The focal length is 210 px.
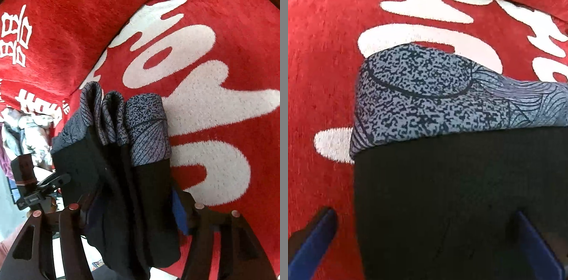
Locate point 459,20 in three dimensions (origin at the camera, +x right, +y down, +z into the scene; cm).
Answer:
(3.5, -13.1, 20.5)

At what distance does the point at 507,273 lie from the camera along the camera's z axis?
11.4 centimetres

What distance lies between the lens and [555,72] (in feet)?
0.835

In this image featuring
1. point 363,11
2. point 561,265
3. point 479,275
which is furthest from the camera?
point 363,11

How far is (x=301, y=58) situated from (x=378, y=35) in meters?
0.069

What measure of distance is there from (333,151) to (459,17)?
0.622 ft

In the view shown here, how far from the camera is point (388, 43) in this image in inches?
6.54

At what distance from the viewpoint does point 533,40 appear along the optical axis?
0.253m

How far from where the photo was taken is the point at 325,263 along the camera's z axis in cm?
11.0

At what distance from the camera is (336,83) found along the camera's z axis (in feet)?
0.464

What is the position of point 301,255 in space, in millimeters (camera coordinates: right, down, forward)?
(-54, 49, 69)

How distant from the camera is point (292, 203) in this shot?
0.111 m

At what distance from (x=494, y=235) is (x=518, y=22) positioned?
0.910ft

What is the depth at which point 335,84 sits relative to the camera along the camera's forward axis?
0.464ft

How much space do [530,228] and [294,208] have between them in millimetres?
139

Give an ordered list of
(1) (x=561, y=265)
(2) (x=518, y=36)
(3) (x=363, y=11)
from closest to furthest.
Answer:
(1) (x=561, y=265)
(3) (x=363, y=11)
(2) (x=518, y=36)

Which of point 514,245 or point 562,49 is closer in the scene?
point 514,245

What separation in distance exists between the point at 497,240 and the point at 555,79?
239 mm

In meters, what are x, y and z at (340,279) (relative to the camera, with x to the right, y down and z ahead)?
(-0.058, 0.092, 0.110)

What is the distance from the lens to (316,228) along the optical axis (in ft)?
0.284

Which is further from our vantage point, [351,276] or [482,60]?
[482,60]

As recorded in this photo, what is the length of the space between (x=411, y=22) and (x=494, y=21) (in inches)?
4.57

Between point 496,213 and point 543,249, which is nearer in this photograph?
point 543,249
